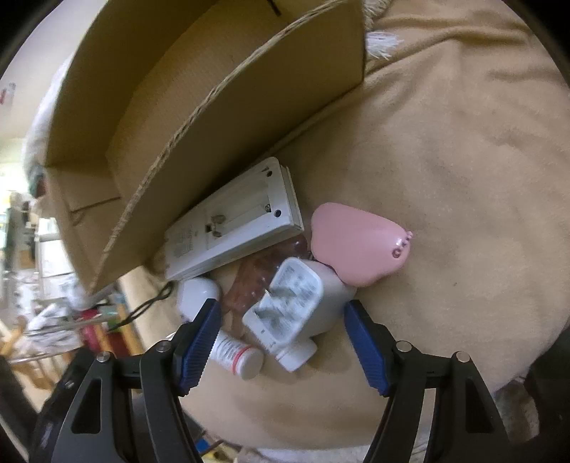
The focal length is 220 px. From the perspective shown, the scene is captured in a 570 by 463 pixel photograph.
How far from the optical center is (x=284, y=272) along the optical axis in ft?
0.350

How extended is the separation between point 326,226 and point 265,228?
3.4 centimetres

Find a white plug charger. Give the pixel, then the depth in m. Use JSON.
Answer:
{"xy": [299, 303], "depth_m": 0.099}

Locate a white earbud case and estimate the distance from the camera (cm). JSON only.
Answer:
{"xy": [198, 293], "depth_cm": 16.9}

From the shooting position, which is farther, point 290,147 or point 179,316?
point 179,316

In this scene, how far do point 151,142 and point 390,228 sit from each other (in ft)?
0.785

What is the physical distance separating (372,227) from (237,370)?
13.2 cm

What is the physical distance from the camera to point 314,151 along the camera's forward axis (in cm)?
13.0

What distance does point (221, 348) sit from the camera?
0.504 feet

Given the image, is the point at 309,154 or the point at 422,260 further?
the point at 309,154

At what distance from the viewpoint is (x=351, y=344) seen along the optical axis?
127mm

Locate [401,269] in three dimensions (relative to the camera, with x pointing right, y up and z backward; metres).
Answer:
(0.066, -0.012, -0.110)

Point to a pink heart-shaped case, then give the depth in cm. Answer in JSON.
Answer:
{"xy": [356, 245], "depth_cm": 10.7}

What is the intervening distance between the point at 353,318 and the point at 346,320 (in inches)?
0.43

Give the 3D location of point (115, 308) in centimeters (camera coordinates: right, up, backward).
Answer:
(-135.2, -49.7, -133.3)

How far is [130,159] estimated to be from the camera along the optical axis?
0.207 metres

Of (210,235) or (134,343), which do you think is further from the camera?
(134,343)

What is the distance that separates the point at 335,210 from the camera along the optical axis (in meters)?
0.116

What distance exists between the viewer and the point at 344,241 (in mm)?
111

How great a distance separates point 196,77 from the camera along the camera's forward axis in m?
0.145
